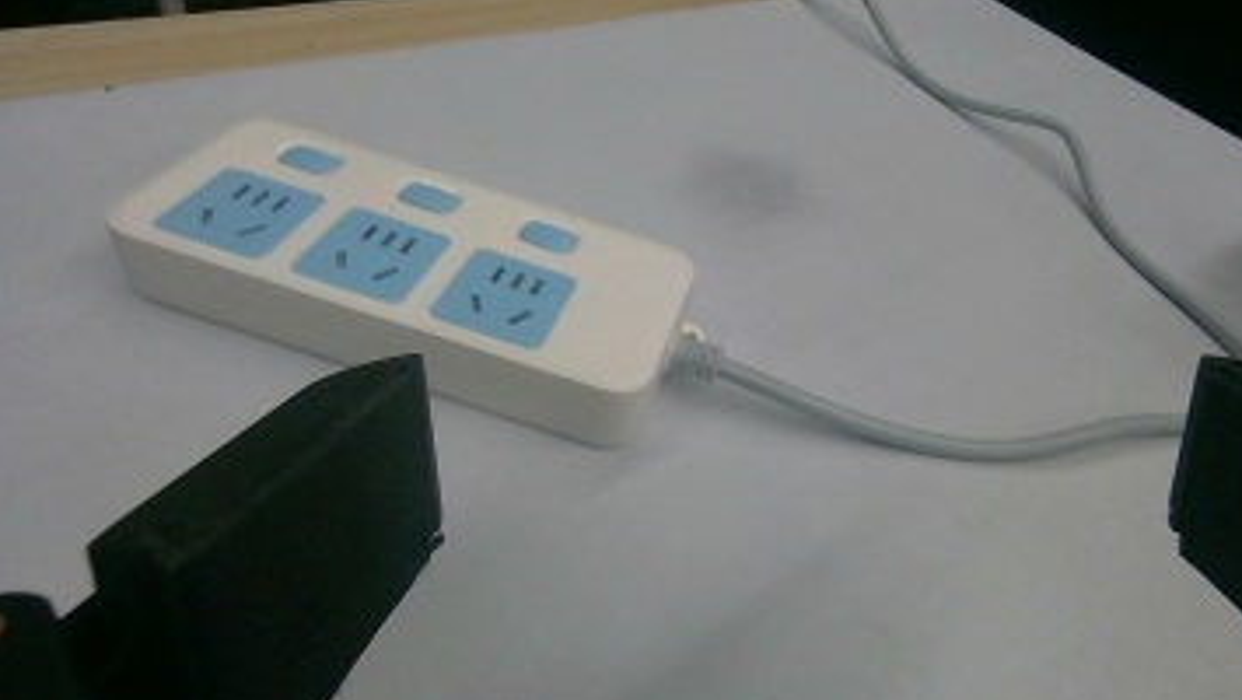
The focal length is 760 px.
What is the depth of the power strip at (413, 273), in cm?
23.0
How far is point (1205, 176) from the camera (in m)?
0.474
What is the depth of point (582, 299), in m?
0.239
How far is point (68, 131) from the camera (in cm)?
27.8
